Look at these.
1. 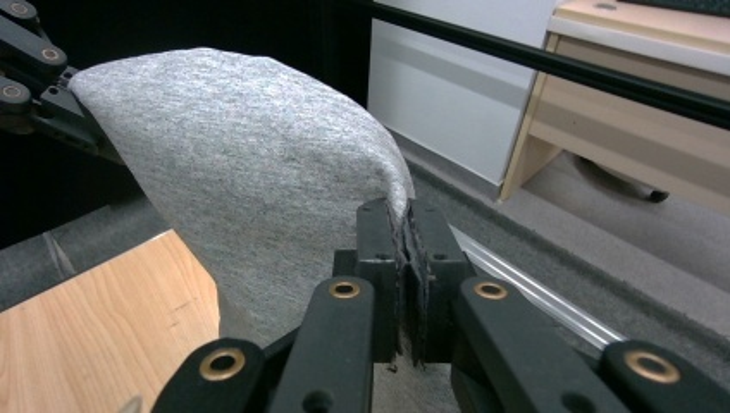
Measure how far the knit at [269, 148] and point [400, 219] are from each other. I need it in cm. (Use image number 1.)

A string stretched from the knit at [269, 148] to point [400, 219] would measure 4 centimeters.

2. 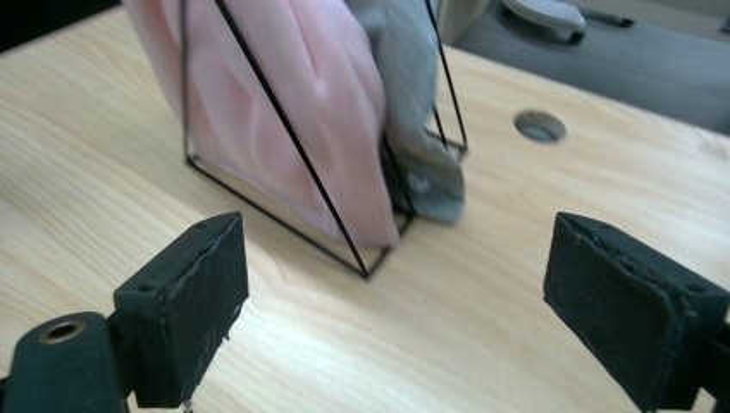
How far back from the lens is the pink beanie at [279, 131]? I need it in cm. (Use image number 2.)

Along the camera's viewing axis, the pink beanie at [279, 131] is 21 centimeters out.

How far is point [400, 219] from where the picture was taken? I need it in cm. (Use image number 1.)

Point [400, 219] is at a depth of 10 centimeters.

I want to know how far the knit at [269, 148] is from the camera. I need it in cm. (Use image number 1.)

The distance from the camera to the knit at [269, 148] is 11 centimeters.

